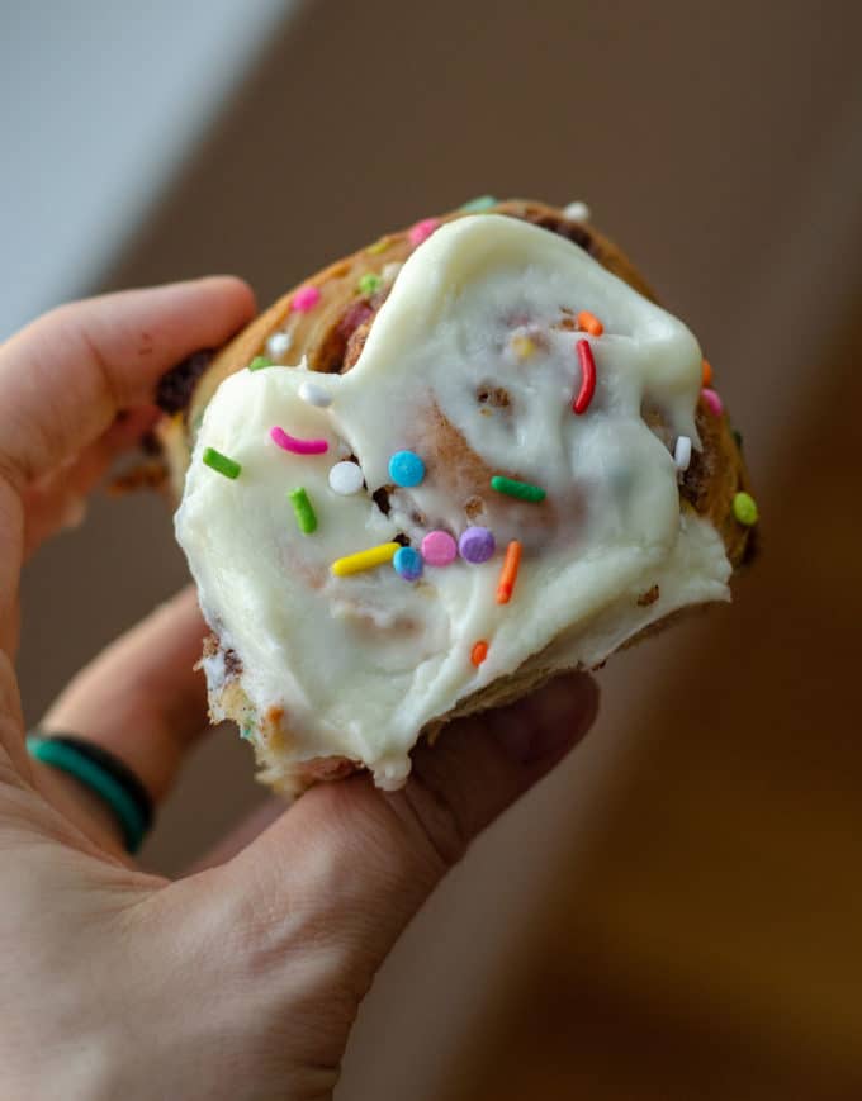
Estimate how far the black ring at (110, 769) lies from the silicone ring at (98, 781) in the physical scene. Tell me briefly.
My estimate is 0.1 in.
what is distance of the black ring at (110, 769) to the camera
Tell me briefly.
10.0 in from the camera.
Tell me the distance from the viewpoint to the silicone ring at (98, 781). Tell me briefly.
The silicone ring at (98, 781) sits about 9.9 in away.
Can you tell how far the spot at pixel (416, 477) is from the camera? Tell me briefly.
I'd say 6.7 in.
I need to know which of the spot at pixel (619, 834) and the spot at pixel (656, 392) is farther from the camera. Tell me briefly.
I'd go with the spot at pixel (619, 834).
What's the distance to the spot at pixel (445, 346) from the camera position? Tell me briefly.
It's 6.9 in away.
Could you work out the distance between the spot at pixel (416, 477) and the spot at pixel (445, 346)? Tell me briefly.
It comes to 0.6 in.
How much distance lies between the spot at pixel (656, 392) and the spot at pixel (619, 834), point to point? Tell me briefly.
Around 6.0 in, point to point.
